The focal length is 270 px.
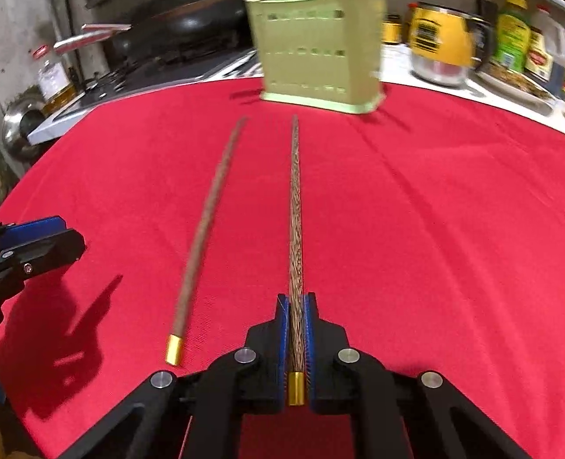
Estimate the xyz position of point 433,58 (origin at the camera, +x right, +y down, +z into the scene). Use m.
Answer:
(0.217, -0.254, 0.291)

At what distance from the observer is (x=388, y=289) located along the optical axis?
131mm

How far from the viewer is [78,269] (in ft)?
0.556

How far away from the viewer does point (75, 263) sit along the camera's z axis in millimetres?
174

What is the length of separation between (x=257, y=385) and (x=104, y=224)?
205mm

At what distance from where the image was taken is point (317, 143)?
0.746 ft

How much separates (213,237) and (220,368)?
11.2 cm

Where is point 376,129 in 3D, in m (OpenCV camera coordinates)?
(0.088, -0.096, 0.235)

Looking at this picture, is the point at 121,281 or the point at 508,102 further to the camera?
the point at 508,102

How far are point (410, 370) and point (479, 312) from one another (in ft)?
0.171

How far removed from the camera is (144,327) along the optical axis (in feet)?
0.439

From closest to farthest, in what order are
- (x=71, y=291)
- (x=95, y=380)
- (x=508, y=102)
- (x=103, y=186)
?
(x=95, y=380) → (x=71, y=291) → (x=103, y=186) → (x=508, y=102)

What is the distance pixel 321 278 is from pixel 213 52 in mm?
651

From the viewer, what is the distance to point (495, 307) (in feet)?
0.364

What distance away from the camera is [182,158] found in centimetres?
24.3

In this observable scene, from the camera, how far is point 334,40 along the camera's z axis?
0.685 feet

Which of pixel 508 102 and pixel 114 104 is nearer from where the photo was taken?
pixel 508 102

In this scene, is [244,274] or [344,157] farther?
[344,157]

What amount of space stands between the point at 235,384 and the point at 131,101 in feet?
1.808

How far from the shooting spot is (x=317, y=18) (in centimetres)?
19.7

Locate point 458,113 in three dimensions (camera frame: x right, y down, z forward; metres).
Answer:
(0.210, -0.142, 0.252)

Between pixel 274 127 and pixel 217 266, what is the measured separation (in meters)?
0.162

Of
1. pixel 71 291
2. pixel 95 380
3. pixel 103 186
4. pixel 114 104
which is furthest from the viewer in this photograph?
pixel 114 104
